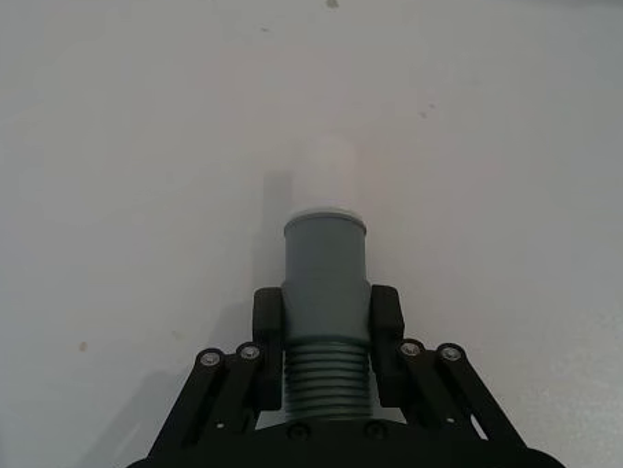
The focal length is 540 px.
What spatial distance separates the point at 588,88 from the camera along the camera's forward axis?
0.764 ft

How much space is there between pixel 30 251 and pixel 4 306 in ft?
0.067

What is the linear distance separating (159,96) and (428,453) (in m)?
0.170

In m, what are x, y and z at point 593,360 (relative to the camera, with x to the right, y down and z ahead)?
(0.094, 0.042, 0.179)

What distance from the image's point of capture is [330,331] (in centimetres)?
15.2

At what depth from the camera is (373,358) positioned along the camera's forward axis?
6.07 inches

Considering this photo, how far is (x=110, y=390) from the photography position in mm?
168

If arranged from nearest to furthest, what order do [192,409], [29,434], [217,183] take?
[192,409], [29,434], [217,183]

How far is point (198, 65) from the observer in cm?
22.4

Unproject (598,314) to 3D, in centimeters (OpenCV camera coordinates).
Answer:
(10.0, 2.8, 18.7)

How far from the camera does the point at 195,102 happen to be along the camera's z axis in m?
0.216

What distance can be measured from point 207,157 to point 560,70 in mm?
156

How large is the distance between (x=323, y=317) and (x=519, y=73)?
0.487 feet

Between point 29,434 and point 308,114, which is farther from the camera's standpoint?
point 308,114

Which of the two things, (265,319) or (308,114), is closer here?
(265,319)

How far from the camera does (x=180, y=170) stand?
0.202m

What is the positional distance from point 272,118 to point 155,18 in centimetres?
7.3

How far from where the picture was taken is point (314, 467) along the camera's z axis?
10.3 centimetres

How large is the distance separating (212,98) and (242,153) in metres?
0.029

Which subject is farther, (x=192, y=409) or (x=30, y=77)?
(x=30, y=77)

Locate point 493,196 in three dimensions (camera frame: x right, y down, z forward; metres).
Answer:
(0.068, -0.014, 0.203)

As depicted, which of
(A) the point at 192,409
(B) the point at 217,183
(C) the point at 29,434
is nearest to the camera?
(A) the point at 192,409

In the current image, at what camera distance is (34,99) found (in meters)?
0.213
